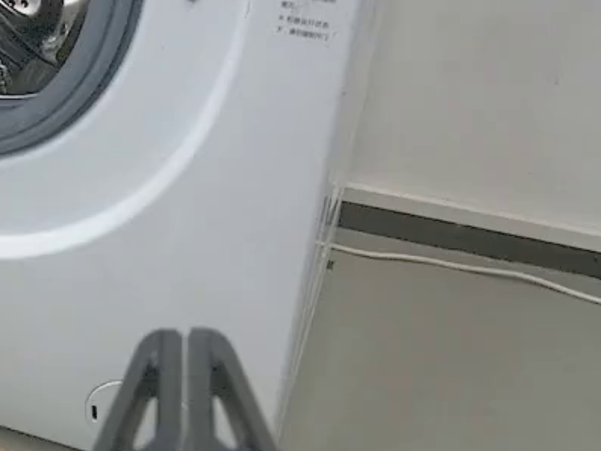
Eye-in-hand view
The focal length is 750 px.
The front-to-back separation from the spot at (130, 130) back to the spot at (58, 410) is 13.8 cm.
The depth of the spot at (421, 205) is 106.7 cm.
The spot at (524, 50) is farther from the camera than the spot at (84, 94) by 45.8 cm.
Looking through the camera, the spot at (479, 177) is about 103.9 cm away.
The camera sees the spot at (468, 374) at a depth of 89.2 cm.
